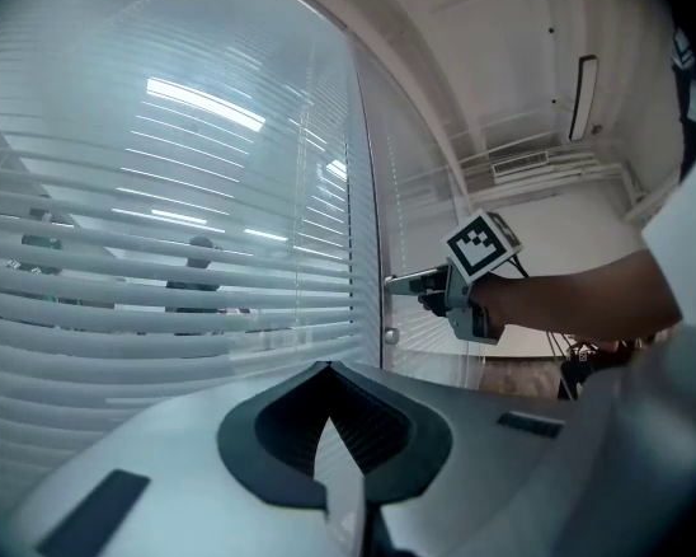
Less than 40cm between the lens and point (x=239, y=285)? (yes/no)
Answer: Yes
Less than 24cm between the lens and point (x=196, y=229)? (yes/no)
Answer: Yes
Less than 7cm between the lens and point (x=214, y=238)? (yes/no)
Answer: No
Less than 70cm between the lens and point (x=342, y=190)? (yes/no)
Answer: Yes
